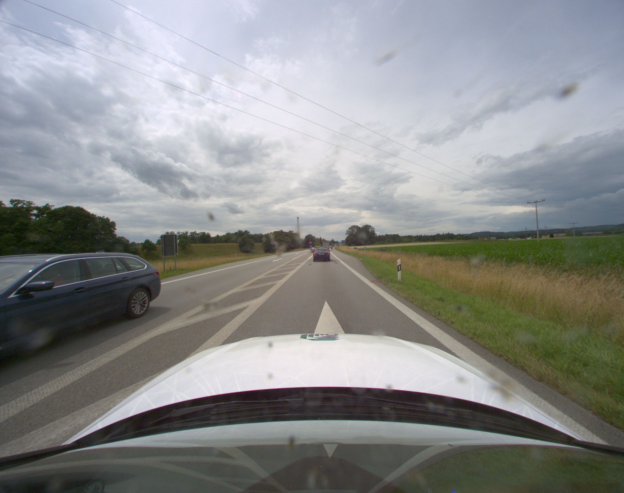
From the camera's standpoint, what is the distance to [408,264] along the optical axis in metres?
17.3

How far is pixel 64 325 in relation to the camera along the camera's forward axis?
3.77 m

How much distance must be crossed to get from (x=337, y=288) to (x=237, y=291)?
140 inches

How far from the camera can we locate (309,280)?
10460 mm

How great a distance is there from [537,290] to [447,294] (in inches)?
76.8

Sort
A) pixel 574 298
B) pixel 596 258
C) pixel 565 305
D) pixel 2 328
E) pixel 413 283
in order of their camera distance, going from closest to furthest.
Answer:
pixel 2 328
pixel 574 298
pixel 565 305
pixel 413 283
pixel 596 258

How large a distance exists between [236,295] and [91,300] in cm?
368

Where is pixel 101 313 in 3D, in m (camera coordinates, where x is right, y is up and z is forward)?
(-4.00, -1.25, 4.34)

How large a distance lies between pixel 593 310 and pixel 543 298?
2.41ft

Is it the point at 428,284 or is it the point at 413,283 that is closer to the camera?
the point at 413,283

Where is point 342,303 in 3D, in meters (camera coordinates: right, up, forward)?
(0.70, -1.52, 6.20)

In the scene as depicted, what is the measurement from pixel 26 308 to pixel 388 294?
24.5ft

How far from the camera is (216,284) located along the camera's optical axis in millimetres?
10100

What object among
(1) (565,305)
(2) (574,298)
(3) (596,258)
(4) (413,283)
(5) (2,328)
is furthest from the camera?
(3) (596,258)

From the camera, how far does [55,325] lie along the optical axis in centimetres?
358

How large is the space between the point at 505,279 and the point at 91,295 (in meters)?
9.93

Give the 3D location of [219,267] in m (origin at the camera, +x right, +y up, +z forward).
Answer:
(-8.21, -1.83, 19.71)

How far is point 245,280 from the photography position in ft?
36.3

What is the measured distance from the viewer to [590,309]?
4269 mm

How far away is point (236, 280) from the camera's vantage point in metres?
11.0

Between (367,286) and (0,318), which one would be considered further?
(367,286)

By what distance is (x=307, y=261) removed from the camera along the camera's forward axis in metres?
25.5

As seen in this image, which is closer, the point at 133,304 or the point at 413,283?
the point at 133,304
